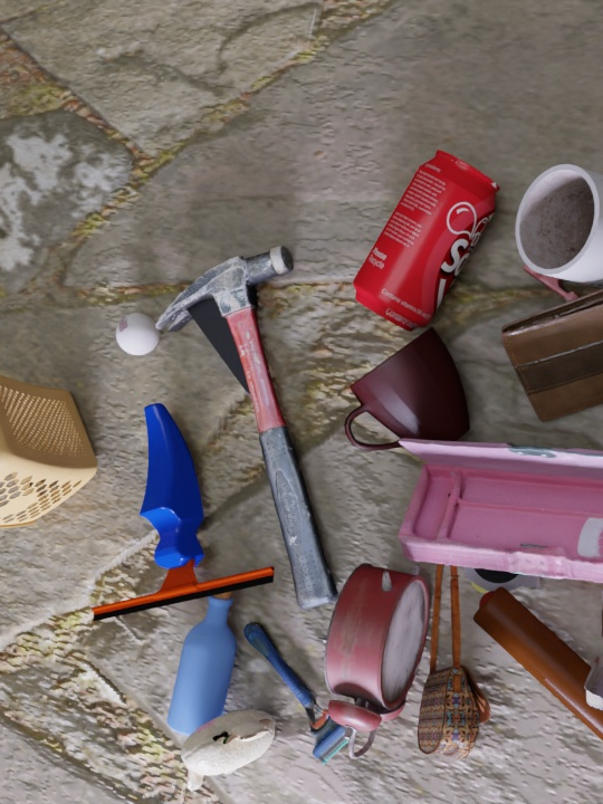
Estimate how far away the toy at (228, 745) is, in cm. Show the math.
Edge pixels: (183, 765), (274, 719)
True size parallel to the image plane ≈ 8.8 cm
Size in pixels = √((274 − 183)² + (765 − 719)²) = 102 px
Focal length ≈ 1020 px
Depth = focal length × true size / size in pixels = 1020 × 8.8 / 102 = 88.0 cm
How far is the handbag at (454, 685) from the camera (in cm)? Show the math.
Edge pixels: (456, 567), (433, 753)
True size parallel to the image plane ≈ 15.4 cm
Size in pixels = √((456 − 433)² + (753 − 567)²) = 187 px
Depth = focal length × true size / size in pixels = 1020 × 15.4 / 187 = 84.0 cm
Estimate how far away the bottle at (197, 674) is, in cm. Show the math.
Edge pixels: (220, 598), (190, 734)
True size parallel to the image plane ≈ 12.6 cm
Size in pixels = √((220 − 190)² + (734 − 598)²) = 139 px
Depth = focal length × true size / size in pixels = 1020 × 12.6 / 139 = 92.5 cm
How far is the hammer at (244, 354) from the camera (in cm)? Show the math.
Edge pixels: (260, 253), (306, 609)
True size parallel to the image plane ≈ 32.7 cm
Size in pixels = √((306 − 260)² + (609 − 253)²) = 359 px
Depth = focal length × true size / size in pixels = 1020 × 32.7 / 359 = 92.9 cm
